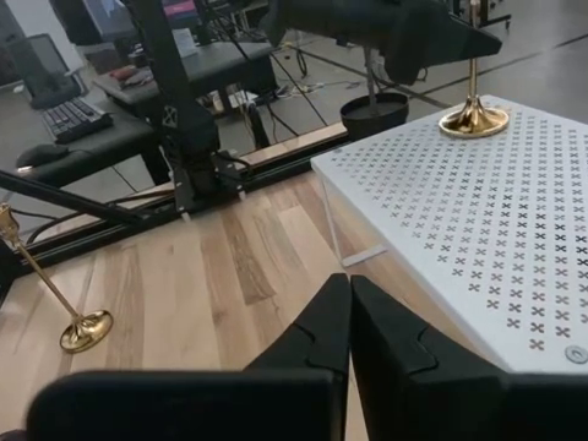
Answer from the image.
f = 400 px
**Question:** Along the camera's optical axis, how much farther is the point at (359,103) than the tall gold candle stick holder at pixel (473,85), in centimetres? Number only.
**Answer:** 32.4

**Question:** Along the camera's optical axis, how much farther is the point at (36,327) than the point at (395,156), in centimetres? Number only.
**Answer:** 17.3

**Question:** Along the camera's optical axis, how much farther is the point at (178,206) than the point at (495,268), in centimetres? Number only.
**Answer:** 48.1

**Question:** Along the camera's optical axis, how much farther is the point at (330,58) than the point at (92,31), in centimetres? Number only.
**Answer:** 330.1

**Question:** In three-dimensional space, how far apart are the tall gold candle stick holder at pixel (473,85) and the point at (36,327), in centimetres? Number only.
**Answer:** 63.7

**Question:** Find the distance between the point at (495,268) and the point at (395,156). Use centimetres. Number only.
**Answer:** 18.4

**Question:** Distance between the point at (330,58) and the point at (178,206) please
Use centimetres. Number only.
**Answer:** 444.6

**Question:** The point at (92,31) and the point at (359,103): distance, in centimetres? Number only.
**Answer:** 114.1

